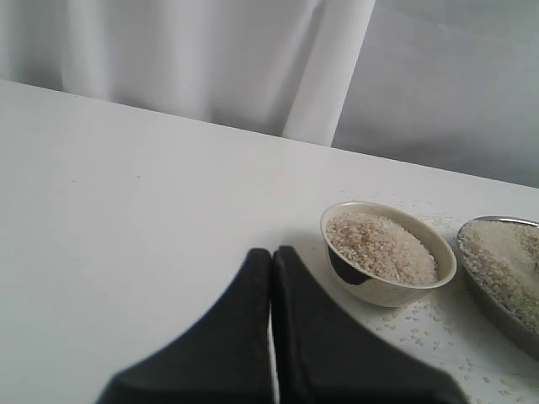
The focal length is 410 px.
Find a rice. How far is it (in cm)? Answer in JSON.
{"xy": [379, 247], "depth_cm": 39.7}
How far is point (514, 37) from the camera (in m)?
0.625
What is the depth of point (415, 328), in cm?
37.0
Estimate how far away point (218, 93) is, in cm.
70.0
